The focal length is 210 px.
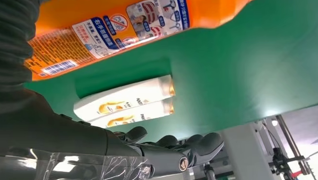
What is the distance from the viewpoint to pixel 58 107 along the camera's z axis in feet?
1.50

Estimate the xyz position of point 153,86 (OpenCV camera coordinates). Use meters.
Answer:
(-0.008, -0.005, 0.374)

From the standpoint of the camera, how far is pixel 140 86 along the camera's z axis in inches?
14.63

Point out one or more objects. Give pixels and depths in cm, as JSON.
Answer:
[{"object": "bottle", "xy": [160, 13], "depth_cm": 18.2}]

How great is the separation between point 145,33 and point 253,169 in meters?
1.44

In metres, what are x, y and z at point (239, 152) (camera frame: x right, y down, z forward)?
(0.565, 0.434, 1.420)

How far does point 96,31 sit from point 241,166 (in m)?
1.45

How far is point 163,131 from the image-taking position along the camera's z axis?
0.72m

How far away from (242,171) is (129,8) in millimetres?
1451

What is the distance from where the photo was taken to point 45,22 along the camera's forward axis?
17.3 cm

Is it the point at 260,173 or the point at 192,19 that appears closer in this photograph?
the point at 192,19

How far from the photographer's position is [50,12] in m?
0.17

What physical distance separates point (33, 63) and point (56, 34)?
0.143 feet

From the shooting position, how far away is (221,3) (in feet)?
0.58

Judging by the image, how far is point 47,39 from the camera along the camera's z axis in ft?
0.60

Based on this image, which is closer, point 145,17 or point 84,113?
point 145,17

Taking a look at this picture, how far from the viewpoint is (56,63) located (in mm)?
208

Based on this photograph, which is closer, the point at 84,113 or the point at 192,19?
the point at 192,19
